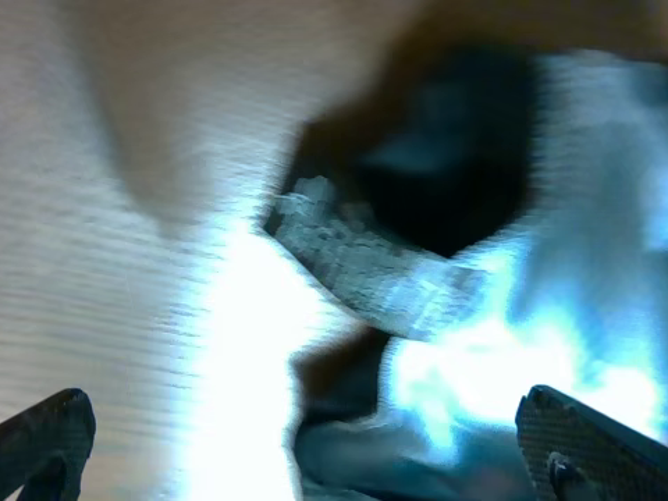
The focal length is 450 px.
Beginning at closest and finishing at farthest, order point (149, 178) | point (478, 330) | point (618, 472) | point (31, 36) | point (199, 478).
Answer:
point (618, 472), point (31, 36), point (149, 178), point (478, 330), point (199, 478)

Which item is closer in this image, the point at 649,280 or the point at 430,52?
the point at 430,52

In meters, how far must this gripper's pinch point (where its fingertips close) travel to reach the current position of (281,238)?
0.046

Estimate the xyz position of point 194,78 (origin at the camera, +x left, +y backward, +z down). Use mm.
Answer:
(32, -100, -39)

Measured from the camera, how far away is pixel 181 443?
168 millimetres

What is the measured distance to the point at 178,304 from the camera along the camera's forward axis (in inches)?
5.26

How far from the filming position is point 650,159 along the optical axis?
114 mm

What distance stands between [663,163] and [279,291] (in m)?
0.105

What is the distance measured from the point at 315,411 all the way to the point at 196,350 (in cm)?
4.8

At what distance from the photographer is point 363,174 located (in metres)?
0.113

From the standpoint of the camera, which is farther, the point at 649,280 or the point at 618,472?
the point at 649,280

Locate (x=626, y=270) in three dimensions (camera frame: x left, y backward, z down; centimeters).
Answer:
(-7.8, -12.4, 0.5)

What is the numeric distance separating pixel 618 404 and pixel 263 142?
12.7 cm

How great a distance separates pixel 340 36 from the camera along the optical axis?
0.100m

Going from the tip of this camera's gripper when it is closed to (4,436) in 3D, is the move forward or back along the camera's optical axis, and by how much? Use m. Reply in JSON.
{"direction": "back", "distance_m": 0.028}

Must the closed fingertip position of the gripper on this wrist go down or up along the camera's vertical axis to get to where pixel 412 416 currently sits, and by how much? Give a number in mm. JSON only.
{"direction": "down", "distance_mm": 19}

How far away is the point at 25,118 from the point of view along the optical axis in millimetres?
100

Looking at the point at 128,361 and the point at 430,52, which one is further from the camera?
the point at 128,361

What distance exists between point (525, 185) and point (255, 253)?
73 mm

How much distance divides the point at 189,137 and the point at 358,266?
0.052 metres

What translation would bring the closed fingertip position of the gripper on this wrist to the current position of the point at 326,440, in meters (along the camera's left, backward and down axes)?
(-0.004, -0.058, 0.031)

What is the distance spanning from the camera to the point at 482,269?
120 mm

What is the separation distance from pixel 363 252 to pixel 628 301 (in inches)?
2.96

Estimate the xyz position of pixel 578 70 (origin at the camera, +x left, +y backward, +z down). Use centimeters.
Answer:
(-5.6, -10.7, -4.2)

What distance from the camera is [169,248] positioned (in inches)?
4.84

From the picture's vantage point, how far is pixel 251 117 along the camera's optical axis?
10.7 centimetres

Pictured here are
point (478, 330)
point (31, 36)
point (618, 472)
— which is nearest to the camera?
point (618, 472)
